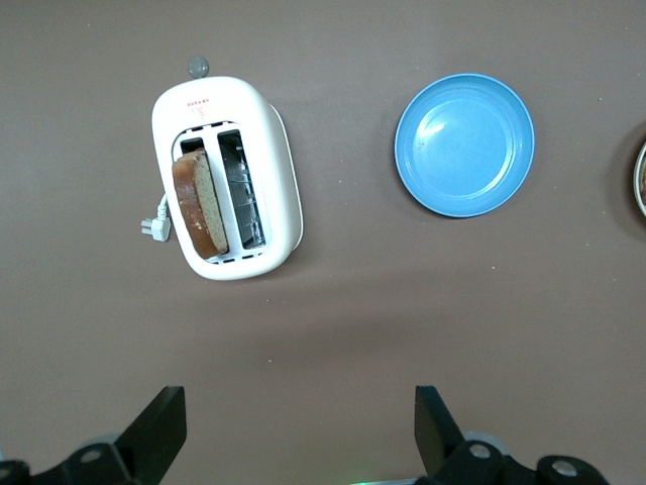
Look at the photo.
Q1. Which way in the frame, right or left, does the toaster need to be nudged to align with the gripper?
A1. right

Q2. Tell me if the gripper is on the right or left side of the slice as shown in the photo.
A2. right

Q3. Which vertical image direction should the gripper follow to keep its distance from the toaster?
A3. down

